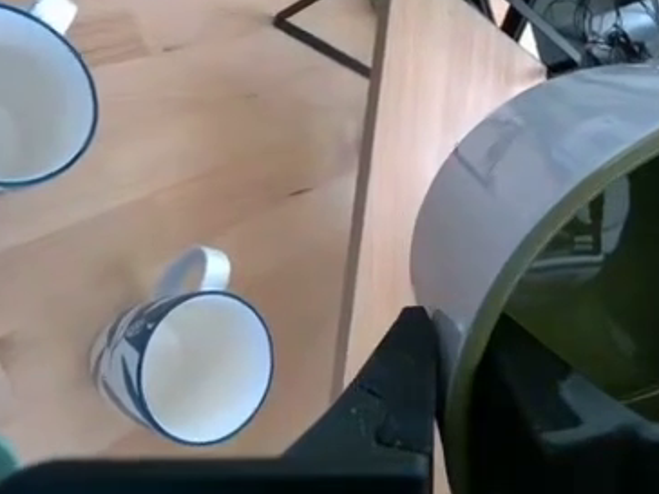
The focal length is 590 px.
**Question:** Now determine: the spot at pixel (417, 388) or the spot at pixel (388, 55), which is farther from the camera?
**Answer:** The spot at pixel (388, 55).

**Question:** Now determine: the spot at pixel (455, 266) or the spot at pixel (122, 339), which is farther from the camera?
**Answer:** The spot at pixel (122, 339).

**Question:** Now determine: the spot at pixel (654, 382) or the spot at pixel (332, 91), which is farther from the camera?
**Answer:** The spot at pixel (332, 91).

**Question:** Estimate the distance from the camera to the spot at pixel (241, 169).
**Answer:** 18.8 inches.

**Question:** How far off is the spot at pixel (417, 388) from the spot at pixel (241, 169)?
**Answer:** 16.6 inches.

